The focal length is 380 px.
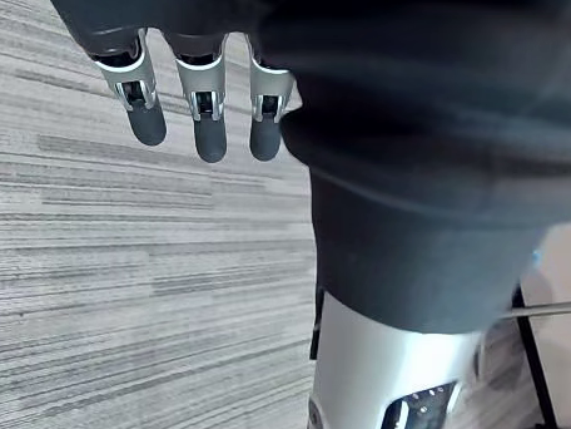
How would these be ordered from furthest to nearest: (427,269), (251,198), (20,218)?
(251,198) > (20,218) > (427,269)

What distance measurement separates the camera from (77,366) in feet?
1.799

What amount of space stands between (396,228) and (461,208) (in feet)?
0.036

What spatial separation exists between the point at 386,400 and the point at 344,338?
0.016 m

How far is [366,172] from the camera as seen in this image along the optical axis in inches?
2.45

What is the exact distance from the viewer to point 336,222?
7.3 cm

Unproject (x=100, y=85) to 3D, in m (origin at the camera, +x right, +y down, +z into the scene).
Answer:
(-0.324, -0.224, 0.653)

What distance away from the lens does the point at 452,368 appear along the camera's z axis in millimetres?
82

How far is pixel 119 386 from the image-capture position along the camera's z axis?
1.901ft

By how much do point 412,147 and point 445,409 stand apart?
0.207 ft

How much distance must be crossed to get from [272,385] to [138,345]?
0.952 ft

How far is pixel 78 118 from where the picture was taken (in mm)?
618

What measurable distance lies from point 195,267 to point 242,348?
0.182 metres

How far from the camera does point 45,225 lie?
559 mm

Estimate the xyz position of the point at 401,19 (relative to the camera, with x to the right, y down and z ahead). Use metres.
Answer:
(0.016, -0.027, 0.051)

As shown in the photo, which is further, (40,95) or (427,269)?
(40,95)

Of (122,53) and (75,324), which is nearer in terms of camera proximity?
(122,53)

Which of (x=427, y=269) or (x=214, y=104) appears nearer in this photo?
(x=427, y=269)

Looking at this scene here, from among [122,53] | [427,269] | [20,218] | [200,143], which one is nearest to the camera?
[427,269]

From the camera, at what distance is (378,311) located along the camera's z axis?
7.5 centimetres

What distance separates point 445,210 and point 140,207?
2.164 feet

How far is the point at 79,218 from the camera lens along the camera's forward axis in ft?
1.935

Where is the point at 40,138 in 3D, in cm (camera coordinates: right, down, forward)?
(-37.6, -11.6, 57.4)
